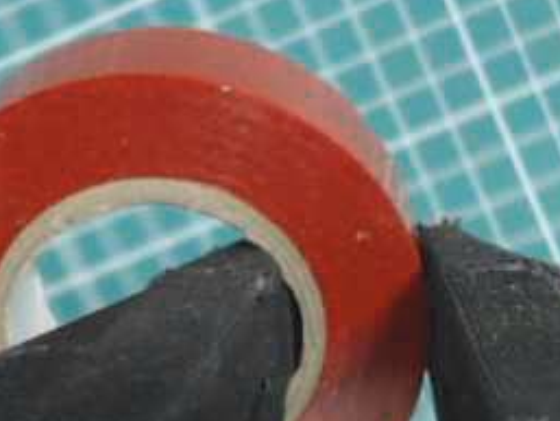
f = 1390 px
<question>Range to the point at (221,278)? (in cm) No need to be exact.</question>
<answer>13 centimeters</answer>
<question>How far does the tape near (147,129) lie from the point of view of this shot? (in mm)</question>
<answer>137 millimeters</answer>
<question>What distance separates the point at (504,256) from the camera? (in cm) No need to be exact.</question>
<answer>14 centimeters</answer>
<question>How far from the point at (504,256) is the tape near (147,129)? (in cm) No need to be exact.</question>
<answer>4 centimeters</answer>
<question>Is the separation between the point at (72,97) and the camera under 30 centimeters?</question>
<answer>yes</answer>
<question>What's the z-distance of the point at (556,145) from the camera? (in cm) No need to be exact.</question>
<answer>30 centimeters</answer>
